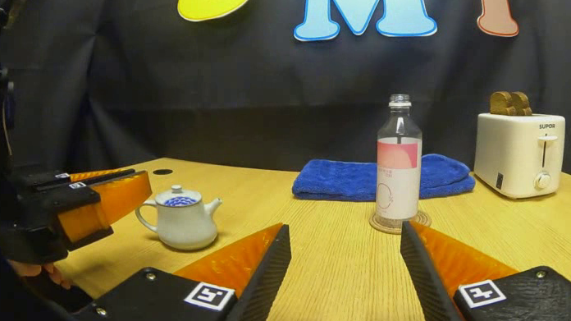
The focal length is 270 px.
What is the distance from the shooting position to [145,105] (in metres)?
0.705

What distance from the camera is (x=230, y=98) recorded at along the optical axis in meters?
0.661

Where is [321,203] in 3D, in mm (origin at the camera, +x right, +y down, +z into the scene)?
(61, 87, 454)

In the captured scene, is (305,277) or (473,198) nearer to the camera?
(305,277)

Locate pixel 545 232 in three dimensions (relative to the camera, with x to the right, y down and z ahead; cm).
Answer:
(32.7, 13.9, 20.2)

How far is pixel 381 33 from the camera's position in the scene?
20.62 inches

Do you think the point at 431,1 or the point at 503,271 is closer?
the point at 503,271

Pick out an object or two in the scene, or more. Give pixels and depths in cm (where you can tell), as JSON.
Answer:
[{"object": "lidded teapot", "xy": [180, 217], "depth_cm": 27.8}, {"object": "water bottle", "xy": [398, 161]}]

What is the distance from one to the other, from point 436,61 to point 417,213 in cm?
42.8

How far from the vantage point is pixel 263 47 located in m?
0.603

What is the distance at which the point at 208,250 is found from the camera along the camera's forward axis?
0.987ft

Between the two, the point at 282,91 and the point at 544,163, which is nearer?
the point at 544,163

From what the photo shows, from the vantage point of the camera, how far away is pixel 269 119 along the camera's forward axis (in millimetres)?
647

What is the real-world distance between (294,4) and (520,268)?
2.473ft

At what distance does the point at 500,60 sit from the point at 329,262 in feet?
2.245

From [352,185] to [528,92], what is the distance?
587 mm

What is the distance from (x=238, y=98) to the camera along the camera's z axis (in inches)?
25.79

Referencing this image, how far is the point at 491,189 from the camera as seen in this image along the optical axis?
1.290 ft
